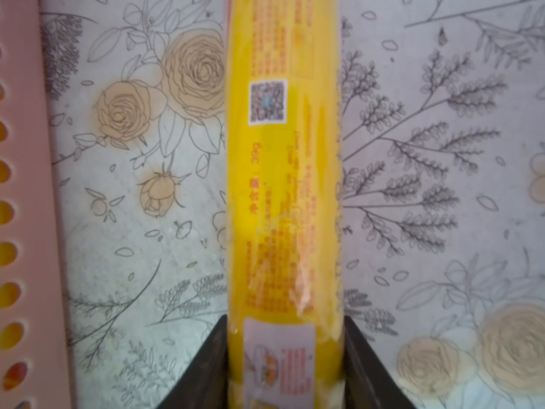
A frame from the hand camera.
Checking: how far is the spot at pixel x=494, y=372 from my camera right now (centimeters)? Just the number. 9.6
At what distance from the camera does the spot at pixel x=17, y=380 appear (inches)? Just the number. 3.5
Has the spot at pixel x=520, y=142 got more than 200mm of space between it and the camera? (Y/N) N
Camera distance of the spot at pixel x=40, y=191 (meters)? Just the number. 0.101
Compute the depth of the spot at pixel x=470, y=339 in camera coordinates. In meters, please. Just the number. 0.097
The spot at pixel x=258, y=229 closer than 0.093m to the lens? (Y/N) Y
